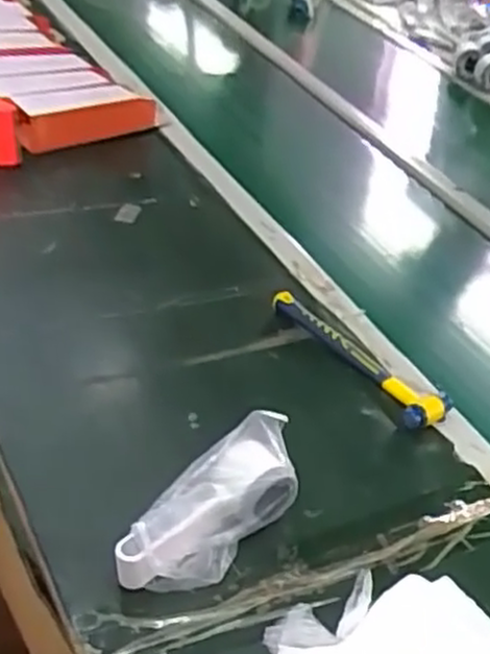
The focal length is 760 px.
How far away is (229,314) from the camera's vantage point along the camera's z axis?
89.1 centimetres

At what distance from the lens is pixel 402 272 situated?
2.335 metres

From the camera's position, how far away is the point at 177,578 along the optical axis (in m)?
0.562

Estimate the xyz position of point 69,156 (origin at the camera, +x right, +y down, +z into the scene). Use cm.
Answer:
(-24.5, -22.5, 116.5)

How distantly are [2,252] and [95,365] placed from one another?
212 mm

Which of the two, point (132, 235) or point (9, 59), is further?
point (9, 59)

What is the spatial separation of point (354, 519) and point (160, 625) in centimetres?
20.2

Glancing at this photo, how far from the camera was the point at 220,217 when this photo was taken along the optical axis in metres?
1.090

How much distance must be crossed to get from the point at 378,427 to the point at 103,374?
0.944 feet

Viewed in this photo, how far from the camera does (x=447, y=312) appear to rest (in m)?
2.350

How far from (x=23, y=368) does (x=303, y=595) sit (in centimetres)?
38.4

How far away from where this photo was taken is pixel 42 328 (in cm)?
83.2

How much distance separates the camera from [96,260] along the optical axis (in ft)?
3.103

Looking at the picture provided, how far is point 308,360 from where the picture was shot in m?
0.831

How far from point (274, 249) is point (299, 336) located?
18.1 centimetres

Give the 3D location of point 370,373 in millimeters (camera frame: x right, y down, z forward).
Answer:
(133, 53, 797)

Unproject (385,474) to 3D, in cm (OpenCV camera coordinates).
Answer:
(13.4, 14.1, 70.3)

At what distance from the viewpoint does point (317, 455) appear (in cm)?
71.2

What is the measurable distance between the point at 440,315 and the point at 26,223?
1.623 meters
